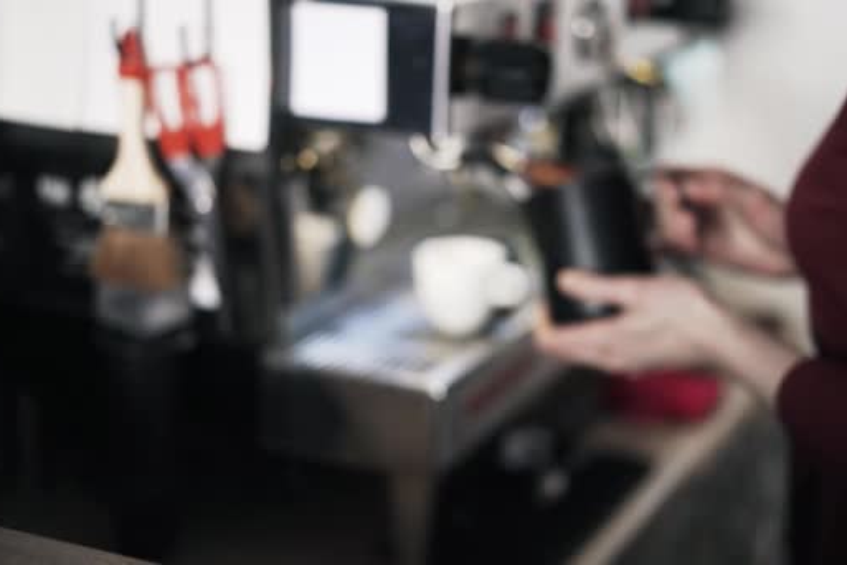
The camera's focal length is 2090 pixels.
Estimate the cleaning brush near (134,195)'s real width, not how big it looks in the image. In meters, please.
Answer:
~0.05 m
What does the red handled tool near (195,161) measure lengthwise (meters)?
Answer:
~0.21 m
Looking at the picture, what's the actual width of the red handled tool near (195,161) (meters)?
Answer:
~0.04 m
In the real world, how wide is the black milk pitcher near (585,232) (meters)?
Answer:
~0.09 m
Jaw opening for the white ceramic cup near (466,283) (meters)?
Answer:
~0.09 m
